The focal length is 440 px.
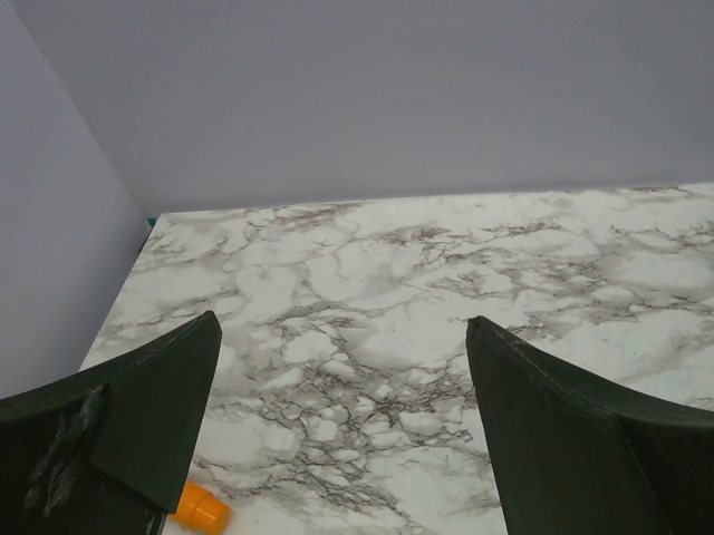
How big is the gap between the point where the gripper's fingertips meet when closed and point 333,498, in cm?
28.6

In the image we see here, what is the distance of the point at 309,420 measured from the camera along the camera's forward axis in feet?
1.391

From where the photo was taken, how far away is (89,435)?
0.078 metres

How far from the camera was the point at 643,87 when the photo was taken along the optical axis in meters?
0.517

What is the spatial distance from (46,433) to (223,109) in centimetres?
56.2

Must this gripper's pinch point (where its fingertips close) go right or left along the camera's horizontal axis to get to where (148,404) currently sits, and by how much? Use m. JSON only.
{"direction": "left", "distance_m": 0.042}

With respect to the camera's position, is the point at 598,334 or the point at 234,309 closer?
the point at 598,334

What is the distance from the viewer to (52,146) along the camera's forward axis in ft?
1.697

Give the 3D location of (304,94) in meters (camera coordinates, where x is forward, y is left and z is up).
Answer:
(0.543, 0.070, 0.223)

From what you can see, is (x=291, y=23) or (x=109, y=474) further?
(x=291, y=23)

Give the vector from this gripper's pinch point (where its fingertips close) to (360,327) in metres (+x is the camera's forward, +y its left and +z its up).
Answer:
(0.345, -0.007, -0.043)

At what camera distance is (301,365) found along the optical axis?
46.7cm

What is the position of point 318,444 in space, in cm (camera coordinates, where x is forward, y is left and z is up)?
(40.8, 3.9, -16.1)

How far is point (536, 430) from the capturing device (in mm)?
93

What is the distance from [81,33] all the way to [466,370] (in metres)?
0.571

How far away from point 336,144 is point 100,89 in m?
0.304

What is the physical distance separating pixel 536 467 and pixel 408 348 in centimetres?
37.7

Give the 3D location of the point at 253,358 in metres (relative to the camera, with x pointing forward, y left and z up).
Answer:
(0.480, 0.117, -0.094)

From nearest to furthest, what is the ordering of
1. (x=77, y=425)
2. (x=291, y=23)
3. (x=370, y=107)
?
(x=77, y=425), (x=291, y=23), (x=370, y=107)

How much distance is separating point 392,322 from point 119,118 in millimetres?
447

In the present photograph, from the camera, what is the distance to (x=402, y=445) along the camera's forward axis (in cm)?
39.9

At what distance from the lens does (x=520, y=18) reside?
470 mm

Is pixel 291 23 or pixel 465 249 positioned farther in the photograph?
pixel 465 249

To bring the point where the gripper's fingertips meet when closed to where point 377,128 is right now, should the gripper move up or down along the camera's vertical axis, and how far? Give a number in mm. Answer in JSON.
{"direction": "up", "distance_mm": 208}

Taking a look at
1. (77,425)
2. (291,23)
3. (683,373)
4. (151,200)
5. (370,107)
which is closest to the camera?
(77,425)

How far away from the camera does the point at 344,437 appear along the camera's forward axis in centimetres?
40.9

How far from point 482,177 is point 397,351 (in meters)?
0.297
